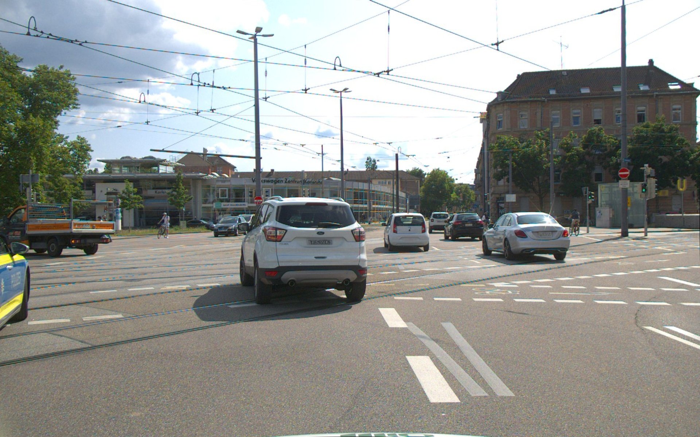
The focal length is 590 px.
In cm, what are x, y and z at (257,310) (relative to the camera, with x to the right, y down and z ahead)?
(-148, 138, 891)

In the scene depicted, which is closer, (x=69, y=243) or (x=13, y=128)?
(x=69, y=243)

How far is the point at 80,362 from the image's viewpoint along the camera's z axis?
5.84m

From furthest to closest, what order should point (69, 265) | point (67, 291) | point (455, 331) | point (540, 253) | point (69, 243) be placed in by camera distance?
point (69, 243) > point (69, 265) > point (540, 253) > point (67, 291) > point (455, 331)

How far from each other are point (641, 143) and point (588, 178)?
6.66 meters

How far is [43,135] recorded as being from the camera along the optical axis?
56.6m

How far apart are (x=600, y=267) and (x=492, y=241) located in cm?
492

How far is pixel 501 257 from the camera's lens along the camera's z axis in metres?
18.9

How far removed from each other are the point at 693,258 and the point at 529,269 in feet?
24.0

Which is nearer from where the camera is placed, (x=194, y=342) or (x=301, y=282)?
(x=194, y=342)

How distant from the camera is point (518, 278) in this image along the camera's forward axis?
13.0 metres

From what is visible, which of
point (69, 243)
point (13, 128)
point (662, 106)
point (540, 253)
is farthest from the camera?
point (662, 106)

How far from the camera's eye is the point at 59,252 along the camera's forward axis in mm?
22083

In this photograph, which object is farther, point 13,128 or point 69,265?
point 13,128

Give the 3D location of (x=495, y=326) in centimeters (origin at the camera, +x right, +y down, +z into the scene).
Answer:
(184, 141, 777)

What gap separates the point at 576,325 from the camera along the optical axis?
25.9 feet

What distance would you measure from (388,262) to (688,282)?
314 inches

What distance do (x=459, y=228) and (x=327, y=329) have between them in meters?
23.6

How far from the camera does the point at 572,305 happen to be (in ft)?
31.4

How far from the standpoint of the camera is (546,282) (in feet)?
40.8

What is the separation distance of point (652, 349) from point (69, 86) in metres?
67.2

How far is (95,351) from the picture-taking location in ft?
20.6

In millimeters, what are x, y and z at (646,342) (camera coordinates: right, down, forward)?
(3465, 1446, 7019)
